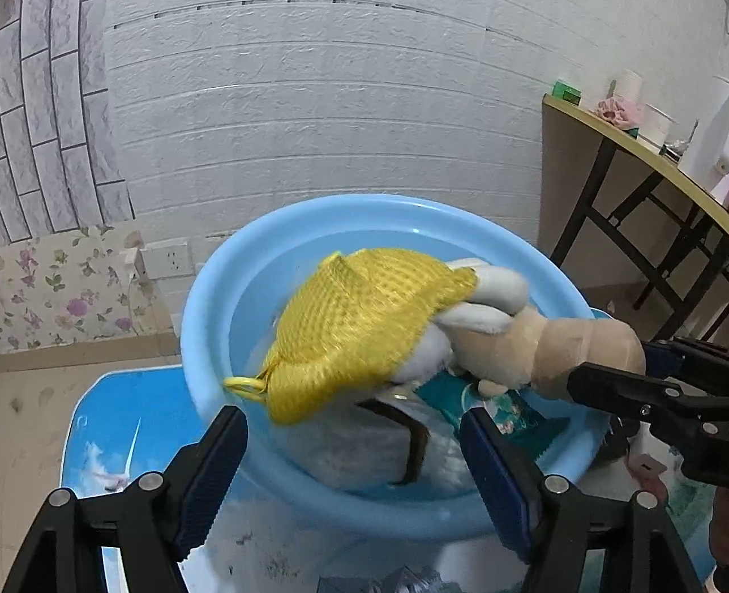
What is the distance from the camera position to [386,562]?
0.16 meters

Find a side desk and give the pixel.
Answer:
(633,144)

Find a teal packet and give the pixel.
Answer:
(497, 410)

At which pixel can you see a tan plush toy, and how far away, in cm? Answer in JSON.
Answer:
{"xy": [565, 342], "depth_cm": 14.3}

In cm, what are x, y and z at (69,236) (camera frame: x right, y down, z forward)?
(-64.3, -14.7, 55.2)

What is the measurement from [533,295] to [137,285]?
81.0 centimetres

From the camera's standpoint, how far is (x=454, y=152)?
69.8 cm

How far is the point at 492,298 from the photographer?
0.15 metres

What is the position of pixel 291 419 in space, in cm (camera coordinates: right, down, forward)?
(-2.7, 4.5, 12.1)

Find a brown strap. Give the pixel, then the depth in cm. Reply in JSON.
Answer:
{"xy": [417, 443], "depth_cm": 13.3}

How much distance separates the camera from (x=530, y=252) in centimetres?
24.9

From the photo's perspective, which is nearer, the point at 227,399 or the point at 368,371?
the point at 368,371

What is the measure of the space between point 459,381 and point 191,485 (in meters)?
0.16

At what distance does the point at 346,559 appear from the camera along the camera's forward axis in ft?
0.52

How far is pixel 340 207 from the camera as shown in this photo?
0.896 ft

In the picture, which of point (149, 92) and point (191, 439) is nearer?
point (191, 439)

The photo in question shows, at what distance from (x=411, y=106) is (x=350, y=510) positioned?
0.68m

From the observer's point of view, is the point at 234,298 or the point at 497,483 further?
the point at 234,298

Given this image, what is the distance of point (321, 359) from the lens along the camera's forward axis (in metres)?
0.12

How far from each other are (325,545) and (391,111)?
67.3cm

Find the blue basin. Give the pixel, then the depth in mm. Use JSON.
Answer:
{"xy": [202, 302], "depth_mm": 172}

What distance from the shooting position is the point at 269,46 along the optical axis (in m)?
0.46
